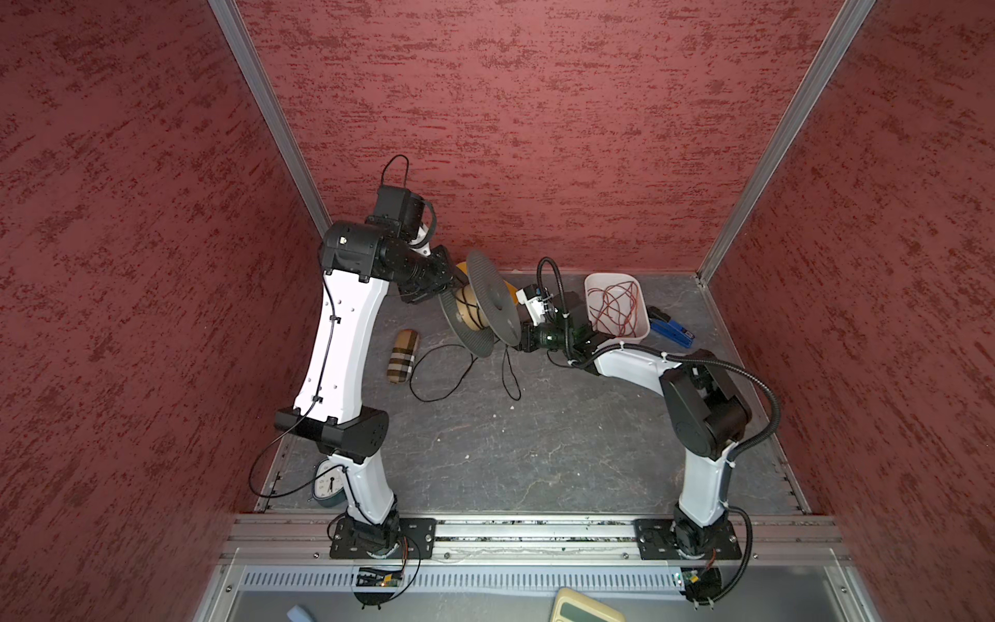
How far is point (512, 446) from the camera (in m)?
0.88
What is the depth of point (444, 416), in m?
0.93
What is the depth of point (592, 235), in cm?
115.4
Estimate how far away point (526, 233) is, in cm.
114.3
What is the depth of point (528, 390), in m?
0.97
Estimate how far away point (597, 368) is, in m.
0.71
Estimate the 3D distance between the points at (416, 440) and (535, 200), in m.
0.70
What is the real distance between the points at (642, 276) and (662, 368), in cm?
73.0
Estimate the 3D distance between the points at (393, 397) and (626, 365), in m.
0.61
